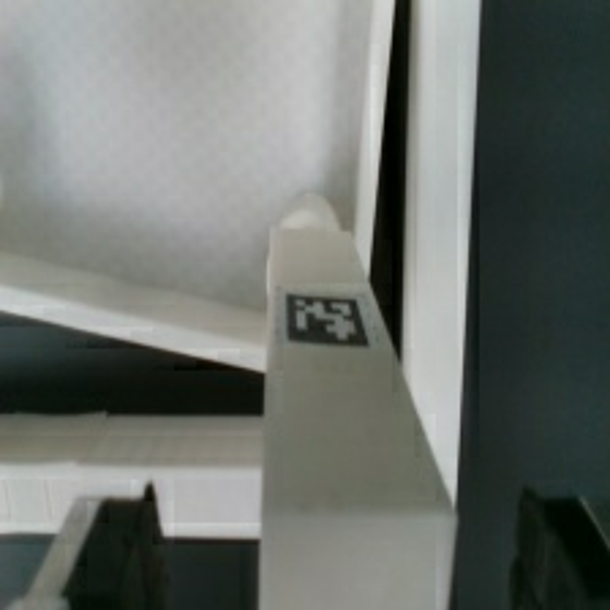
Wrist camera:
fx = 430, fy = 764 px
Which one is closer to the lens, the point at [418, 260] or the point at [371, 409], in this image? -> That's the point at [371, 409].
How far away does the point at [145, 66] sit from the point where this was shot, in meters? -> The point at [145, 66] sits about 0.19 meters away.
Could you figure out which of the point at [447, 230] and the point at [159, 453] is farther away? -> The point at [159, 453].
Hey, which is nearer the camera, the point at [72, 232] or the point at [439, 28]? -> The nearer one is the point at [439, 28].
